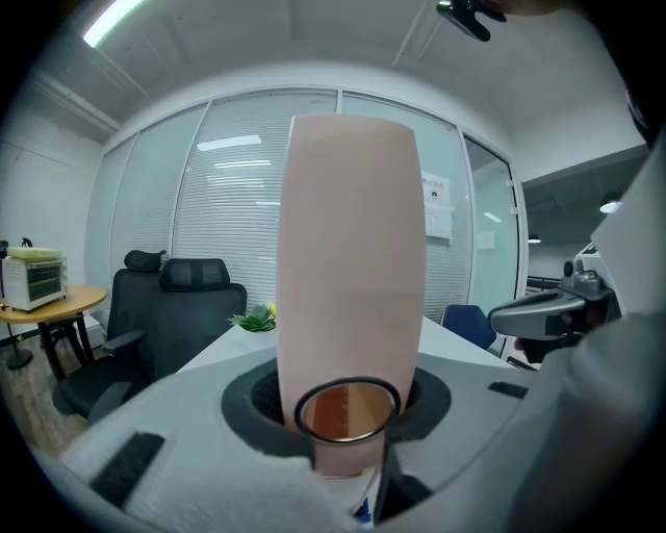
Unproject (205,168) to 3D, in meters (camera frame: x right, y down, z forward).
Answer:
(-0.871, -0.662, 0.781)

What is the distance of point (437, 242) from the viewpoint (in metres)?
0.95

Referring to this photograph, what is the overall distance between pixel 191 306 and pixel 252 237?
0.49m

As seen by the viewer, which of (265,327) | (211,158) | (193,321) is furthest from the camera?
(211,158)

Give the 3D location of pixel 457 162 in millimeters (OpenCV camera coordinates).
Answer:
(1000, -837, 942)

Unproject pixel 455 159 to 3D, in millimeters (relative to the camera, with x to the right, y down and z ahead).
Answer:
(983, -862, 939)

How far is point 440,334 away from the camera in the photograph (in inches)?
23.59

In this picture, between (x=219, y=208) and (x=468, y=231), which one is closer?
(x=219, y=208)

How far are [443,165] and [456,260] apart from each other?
2.415 feet

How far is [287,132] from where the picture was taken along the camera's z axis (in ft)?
2.70

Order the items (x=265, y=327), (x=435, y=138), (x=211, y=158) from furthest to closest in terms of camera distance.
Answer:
(x=435, y=138) → (x=211, y=158) → (x=265, y=327)

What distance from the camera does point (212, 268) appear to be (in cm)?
70.6

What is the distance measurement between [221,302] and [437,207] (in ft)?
4.71

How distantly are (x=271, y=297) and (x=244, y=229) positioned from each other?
427 millimetres

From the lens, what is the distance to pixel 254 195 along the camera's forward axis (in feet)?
2.71

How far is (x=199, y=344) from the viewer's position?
55.0 cm

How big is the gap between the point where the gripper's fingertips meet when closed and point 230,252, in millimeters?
960

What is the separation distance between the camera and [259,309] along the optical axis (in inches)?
18.37

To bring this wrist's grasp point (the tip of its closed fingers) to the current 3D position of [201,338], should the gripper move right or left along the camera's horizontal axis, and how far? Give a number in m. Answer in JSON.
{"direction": "left", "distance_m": 0.634}

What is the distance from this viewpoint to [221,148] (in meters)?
0.78

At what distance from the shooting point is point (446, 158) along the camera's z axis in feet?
3.05

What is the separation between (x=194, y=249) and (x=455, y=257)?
177.5 centimetres

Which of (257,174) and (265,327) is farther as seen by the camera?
(257,174)

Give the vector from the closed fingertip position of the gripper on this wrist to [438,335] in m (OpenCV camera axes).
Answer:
(0.460, 0.261, 0.483)

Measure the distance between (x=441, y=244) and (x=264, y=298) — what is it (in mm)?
1195

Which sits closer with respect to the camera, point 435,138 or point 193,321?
point 193,321

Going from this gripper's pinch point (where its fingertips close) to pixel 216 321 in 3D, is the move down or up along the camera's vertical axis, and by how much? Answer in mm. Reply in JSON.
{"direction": "down", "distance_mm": 223}
